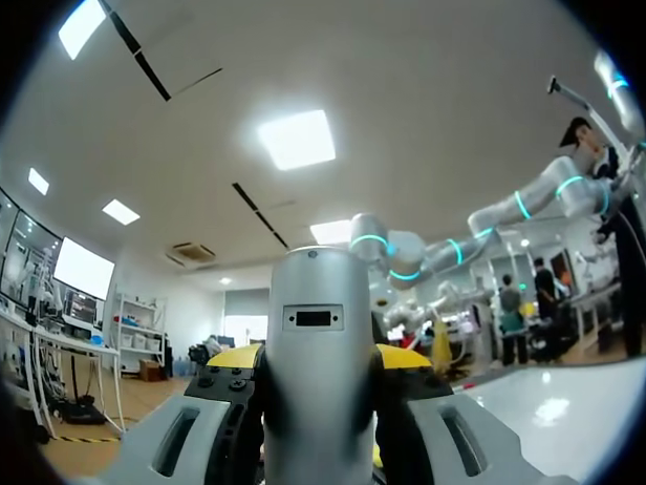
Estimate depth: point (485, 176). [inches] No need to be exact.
About 91 inches.
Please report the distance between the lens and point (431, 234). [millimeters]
I'd estimate 3682 millimeters.
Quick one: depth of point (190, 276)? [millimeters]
Looks like 4602 millimeters.
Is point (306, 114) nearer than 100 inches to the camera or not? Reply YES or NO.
YES.
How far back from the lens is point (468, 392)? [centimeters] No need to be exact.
The depth is 37 centimeters.
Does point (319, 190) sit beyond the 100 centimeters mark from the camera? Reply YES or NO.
YES.
